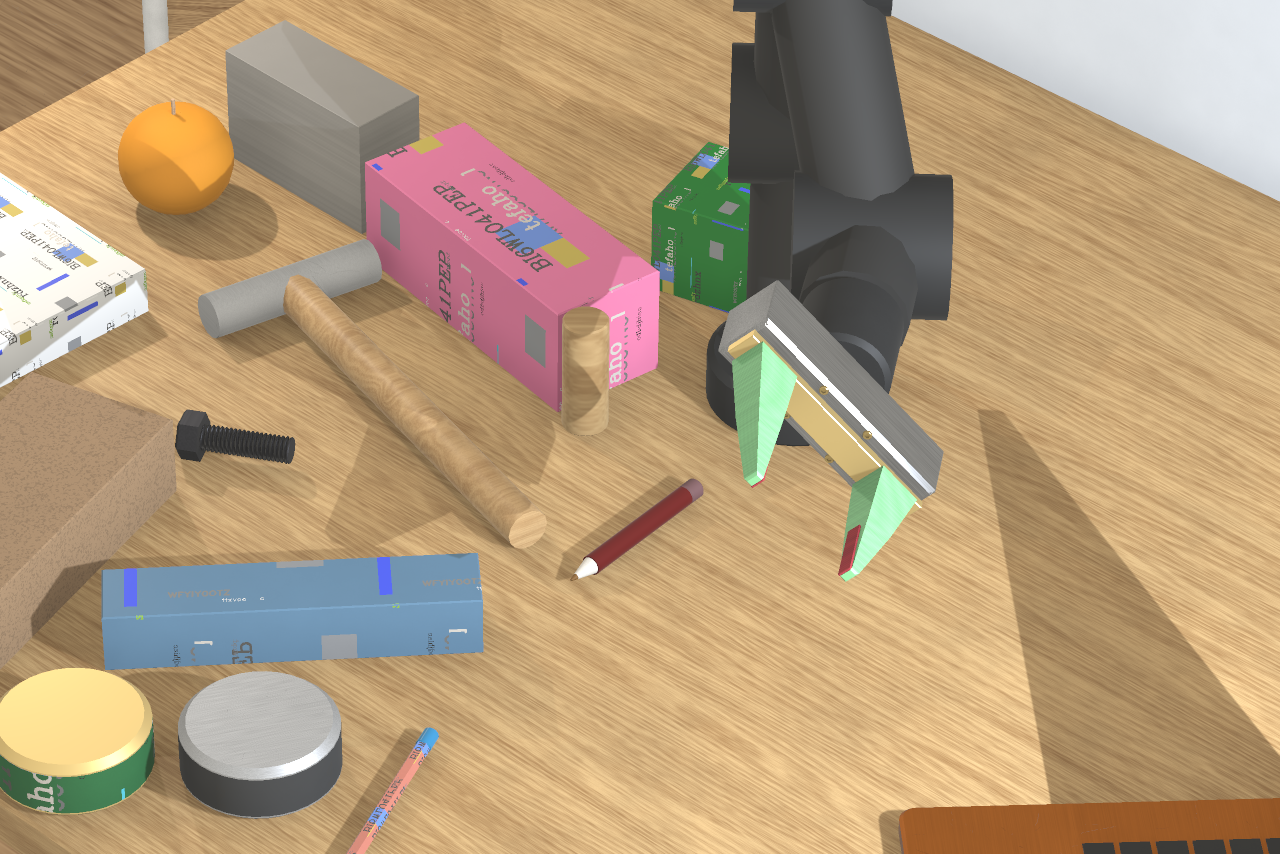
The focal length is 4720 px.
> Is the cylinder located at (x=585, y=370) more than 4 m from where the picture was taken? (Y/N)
N
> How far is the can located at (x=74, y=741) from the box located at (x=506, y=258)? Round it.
approx. 0.4 m
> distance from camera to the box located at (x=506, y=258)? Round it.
approx. 2.7 m
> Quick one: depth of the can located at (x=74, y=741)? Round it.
approx. 2.4 m
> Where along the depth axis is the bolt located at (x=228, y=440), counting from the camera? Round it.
approx. 2.7 m
